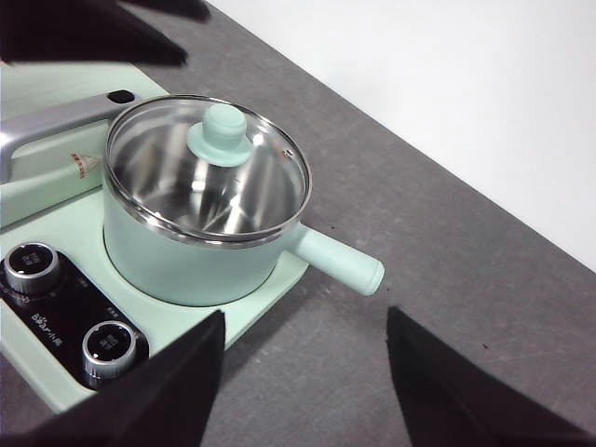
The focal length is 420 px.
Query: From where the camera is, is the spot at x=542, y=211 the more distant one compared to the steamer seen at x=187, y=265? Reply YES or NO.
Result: YES
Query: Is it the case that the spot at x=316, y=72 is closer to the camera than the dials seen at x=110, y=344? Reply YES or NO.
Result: NO
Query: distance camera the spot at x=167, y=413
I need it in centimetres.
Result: roughly 8.3 centimetres
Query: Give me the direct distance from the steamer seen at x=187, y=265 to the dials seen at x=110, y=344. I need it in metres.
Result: roughly 0.070 metres
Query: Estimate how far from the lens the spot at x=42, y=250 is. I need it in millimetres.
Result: roughly 305 millimetres
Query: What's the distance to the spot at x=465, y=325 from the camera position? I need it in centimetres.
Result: roughly 50.2 centimetres
